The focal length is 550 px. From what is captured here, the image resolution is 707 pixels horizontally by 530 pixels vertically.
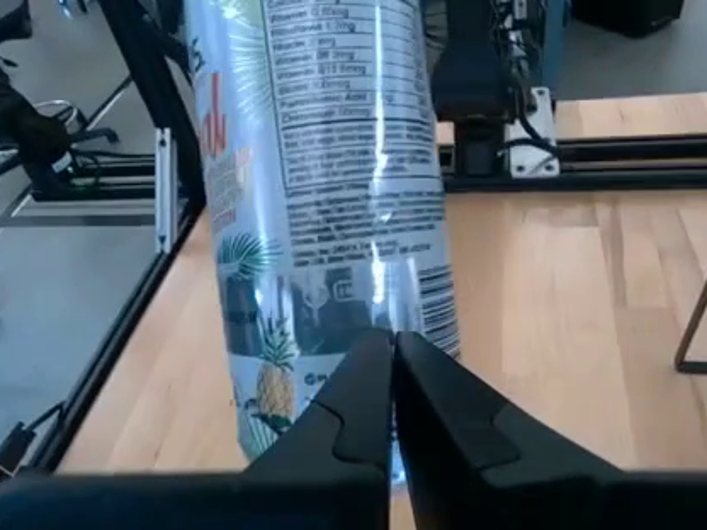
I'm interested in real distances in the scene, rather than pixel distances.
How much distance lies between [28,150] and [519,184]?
646 millimetres

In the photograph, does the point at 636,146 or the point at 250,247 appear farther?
the point at 636,146

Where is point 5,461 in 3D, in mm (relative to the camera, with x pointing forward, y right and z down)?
(441, -285, 161)

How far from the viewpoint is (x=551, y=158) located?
62.6 cm

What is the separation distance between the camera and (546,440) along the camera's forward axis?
0.067 meters

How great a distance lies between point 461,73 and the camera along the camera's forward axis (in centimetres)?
54.5

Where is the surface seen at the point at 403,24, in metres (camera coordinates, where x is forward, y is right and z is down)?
(0.136, 0.012, -0.059)

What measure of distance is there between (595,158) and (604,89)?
1.913 meters

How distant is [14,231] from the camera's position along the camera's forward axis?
2288mm

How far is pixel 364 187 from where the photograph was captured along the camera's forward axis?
0.130m

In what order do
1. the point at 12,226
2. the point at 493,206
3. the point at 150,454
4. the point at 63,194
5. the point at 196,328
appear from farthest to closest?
the point at 12,226 > the point at 63,194 > the point at 493,206 > the point at 196,328 > the point at 150,454

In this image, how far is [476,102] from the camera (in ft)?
1.831

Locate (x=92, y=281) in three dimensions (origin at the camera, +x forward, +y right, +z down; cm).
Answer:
(195.7, -93.7, 5.8)

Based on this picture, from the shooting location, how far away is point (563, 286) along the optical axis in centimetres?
52.9

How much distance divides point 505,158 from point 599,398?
29.8 cm

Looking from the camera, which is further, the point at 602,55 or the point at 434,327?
the point at 602,55

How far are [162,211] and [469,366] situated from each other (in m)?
0.414

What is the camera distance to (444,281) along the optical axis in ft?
0.453

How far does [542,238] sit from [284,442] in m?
0.554

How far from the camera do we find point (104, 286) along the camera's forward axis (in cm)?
192.1

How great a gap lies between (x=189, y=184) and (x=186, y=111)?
0.096m

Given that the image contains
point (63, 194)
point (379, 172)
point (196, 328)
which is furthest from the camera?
point (63, 194)

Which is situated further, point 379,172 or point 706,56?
point 706,56
